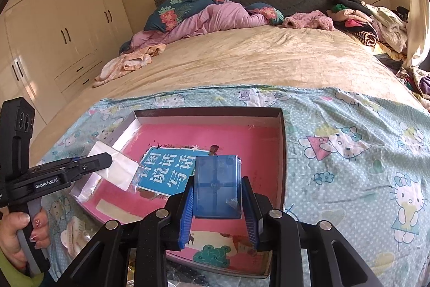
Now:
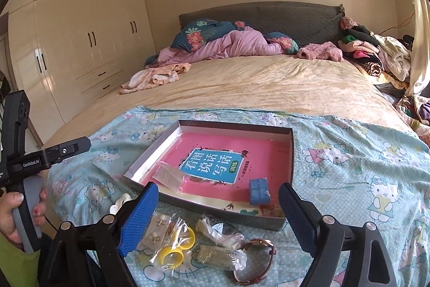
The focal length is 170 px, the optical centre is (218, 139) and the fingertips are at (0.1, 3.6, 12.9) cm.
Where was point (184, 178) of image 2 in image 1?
[134, 193]
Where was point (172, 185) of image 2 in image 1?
[119, 203]
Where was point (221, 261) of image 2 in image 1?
out of view
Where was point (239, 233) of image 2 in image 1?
[202, 281]
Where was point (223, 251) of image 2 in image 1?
out of view
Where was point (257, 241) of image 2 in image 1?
out of view
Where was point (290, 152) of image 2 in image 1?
[280, 143]
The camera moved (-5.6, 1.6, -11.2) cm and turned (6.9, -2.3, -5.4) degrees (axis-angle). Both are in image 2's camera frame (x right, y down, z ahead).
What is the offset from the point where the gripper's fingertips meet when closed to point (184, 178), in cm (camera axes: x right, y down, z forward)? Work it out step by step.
Match in image 1: (134, 193)
Lens distortion: too large to triangulate
Depth by eye ≈ 30.2 cm
Right of the camera ≈ -6.2 cm
Down from the camera ≈ 7.2 cm
Offset = (right, down, depth) - fingertips = (-6.2, 7.2, 30.2) - (0.1, 3.6, 12.9) = (-6.3, 3.6, 17.3) cm
Between the fingers? no
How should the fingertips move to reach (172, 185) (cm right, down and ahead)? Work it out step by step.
Match in image 1: (119, 203)
Lens distortion: too large to triangulate
Depth by eye ≈ 30.2 cm
Right of the camera ≈ -8.7 cm
Down from the camera ≈ 8.5 cm
Offset = (right, down, depth) - fingertips = (-8.7, 8.5, 30.2) - (0.1, 3.6, 12.9) = (-8.8, 4.9, 17.3) cm
Between the fingers? no
